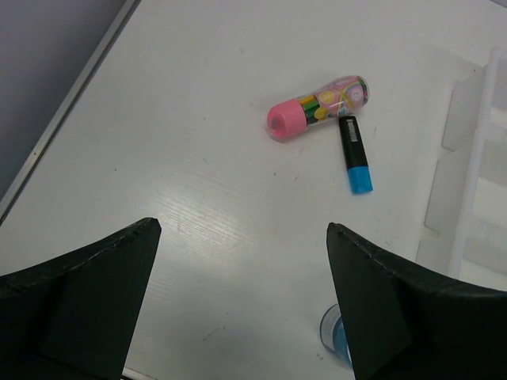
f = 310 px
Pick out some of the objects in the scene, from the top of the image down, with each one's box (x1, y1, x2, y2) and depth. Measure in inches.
1. white plastic bin: [417, 49, 507, 290], 13.1 in
2. pink colorful bottle: [267, 76, 369, 139], 15.1 in
3. black and blue marker: [338, 116, 373, 194], 15.6 in

